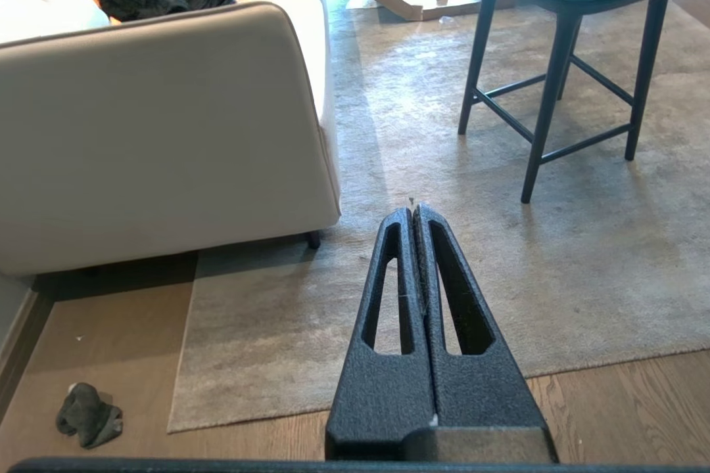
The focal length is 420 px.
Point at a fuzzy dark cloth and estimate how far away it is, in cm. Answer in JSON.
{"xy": [89, 418], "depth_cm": 89.9}
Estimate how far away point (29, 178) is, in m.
0.81
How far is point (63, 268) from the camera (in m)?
1.03
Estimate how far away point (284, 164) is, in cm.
87.2
